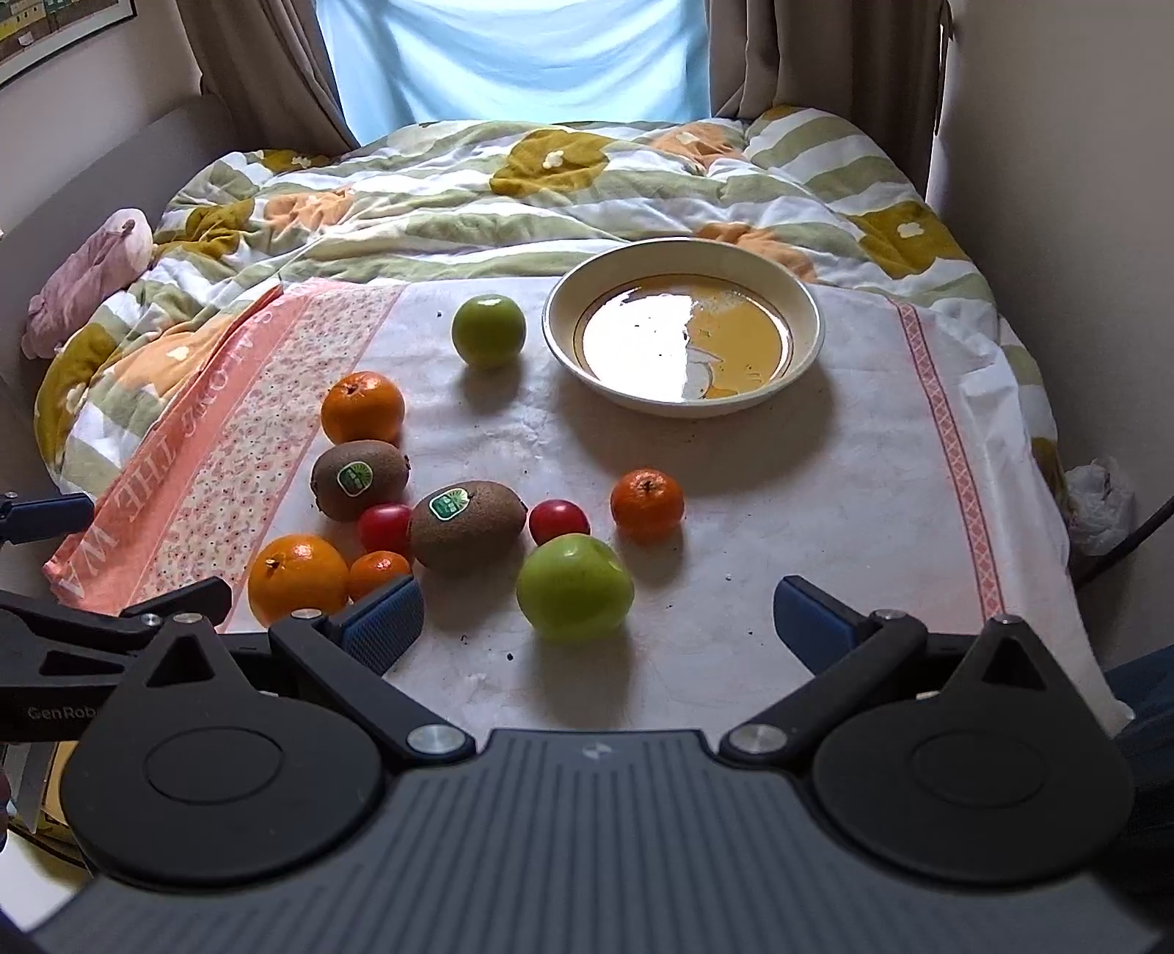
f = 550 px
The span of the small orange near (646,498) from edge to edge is 4.0 centimetres.
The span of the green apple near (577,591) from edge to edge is 5.1 centimetres.
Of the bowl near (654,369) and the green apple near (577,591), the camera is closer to the green apple.
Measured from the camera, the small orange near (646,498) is 28.6 centimetres away.
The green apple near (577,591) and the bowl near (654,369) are 19.2 centimetres apart.
